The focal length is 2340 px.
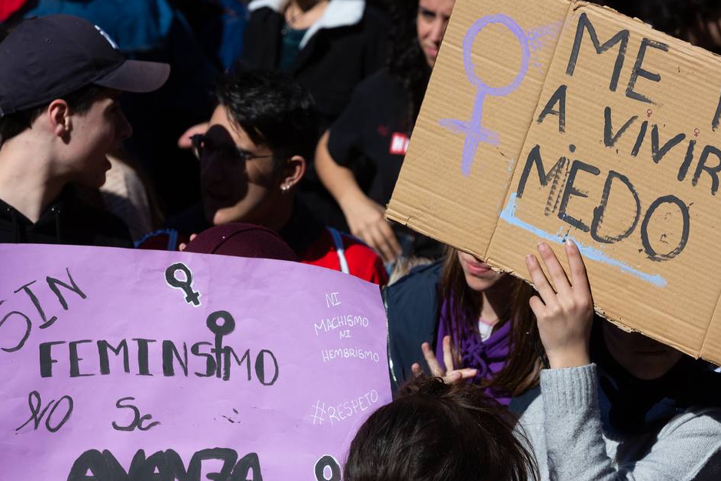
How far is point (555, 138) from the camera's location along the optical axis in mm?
5119

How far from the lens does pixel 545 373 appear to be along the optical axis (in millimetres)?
5190

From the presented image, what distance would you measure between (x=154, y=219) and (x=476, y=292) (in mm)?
2464

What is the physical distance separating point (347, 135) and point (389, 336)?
2.90m

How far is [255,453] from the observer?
5788 mm

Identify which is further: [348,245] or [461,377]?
[348,245]

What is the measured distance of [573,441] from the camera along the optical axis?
16.8 feet

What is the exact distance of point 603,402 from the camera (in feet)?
18.3

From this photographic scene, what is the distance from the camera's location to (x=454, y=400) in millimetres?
5038

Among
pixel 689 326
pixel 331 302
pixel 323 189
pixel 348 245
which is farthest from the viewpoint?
pixel 323 189

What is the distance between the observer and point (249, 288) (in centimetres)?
594

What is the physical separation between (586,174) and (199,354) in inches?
49.6

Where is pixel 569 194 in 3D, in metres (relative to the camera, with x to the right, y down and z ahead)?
(0.46, -0.10, 5.11)

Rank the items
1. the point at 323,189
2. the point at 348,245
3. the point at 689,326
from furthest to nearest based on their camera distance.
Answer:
1. the point at 323,189
2. the point at 348,245
3. the point at 689,326

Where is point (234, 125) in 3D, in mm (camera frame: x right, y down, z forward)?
(-436, -397, 8130)

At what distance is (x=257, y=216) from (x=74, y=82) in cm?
137

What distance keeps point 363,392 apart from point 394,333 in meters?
1.20

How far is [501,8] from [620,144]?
1.32 ft

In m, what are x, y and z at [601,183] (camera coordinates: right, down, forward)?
(0.52, -0.12, 5.08)

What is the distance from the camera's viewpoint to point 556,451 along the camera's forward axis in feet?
17.0

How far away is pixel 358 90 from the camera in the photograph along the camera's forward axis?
10.0 m

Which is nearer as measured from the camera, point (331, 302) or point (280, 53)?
point (331, 302)

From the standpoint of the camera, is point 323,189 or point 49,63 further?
point 323,189
